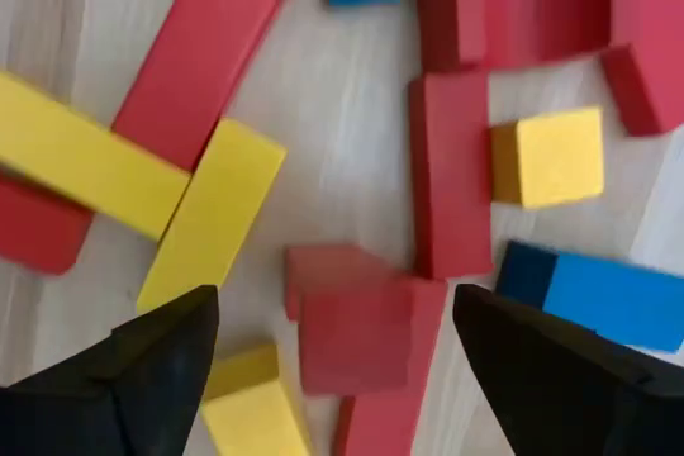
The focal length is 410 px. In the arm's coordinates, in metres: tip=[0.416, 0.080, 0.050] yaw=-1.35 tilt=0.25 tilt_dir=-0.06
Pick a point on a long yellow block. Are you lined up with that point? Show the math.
Long yellow block: pixel (250, 409)
Spot straight below the gripper: (339, 300)
Error right in the picture: about -0.026 m
Error up in the picture: about -0.046 m
Picture right, in the arm's axes = (cos(yaw), sin(yaw)) = (cos(-1.35), sin(-1.35)) = (0.219, -0.976)
Picture up, in the arm's axes = (-sin(yaw), cos(yaw)) = (0.976, 0.219)
Move = error right * picture right + error up * picture up = -0.026 * (0.219, -0.976) + (-0.046) * (0.976, 0.219) = (-0.051, 0.015) m
Goal = tip + move = (0.416, 0.080) + (-0.051, 0.015) = (0.365, 0.095) m
Length of the move = sqrt((-0.051)^2 + 0.015^2) = 0.053 m
Lined up (within 0.02 m)? 0.053 >= 0.02, so no
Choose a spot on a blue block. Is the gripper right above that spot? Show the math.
Blue block: pixel (623, 299)
Spot straight below the gripper: (339, 300)
Error right in the picture: about 0.111 m
Error up in the picture: about -0.012 m
Picture right, in the arm's axes = (cos(yaw), sin(yaw)) = (cos(-1.35), sin(-1.35)) = (0.219, -0.976)
Picture up, in the arm's axes = (-sin(yaw), cos(yaw)) = (0.976, 0.219)
Move = error right * picture right + error up * picture up = 0.111 * (0.219, -0.976) + (-0.012) * (0.976, 0.219) = (0.013, -0.111) m
Goal = tip + move = (0.416, 0.080) + (0.013, -0.111) = (0.429, -0.031) m
Length of the move = sqrt(0.013^2 + (-0.111)^2) = 0.112 m
Lined up (within 0.02 m)? 0.112 >= 0.02, so no
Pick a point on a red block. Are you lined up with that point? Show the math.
Red block: pixel (1, 215)
Spot straight below the gripper: (339, 300)
Error right in the picture: about -0.109 m
Error up in the picture: about 0.020 m
Picture right, in the arm's axes = (cos(yaw), sin(yaw)) = (cos(-1.35), sin(-1.35)) = (0.219, -0.976)
Picture up, in the arm's axes = (-sin(yaw), cos(yaw)) = (0.976, 0.219)
Move = error right * picture right + error up * picture up = -0.109 * (0.219, -0.976) + 0.020 * (0.976, 0.219) = (-0.004, 0.111) m
Goal = tip + move = (0.416, 0.080) + (-0.004, 0.111) = (0.412, 0.191) m
Length of the move = sqrt((-0.004)^2 + 0.111^2) = 0.111 m
Lined up (within 0.02 m)? 0.111 >= 0.02, so no
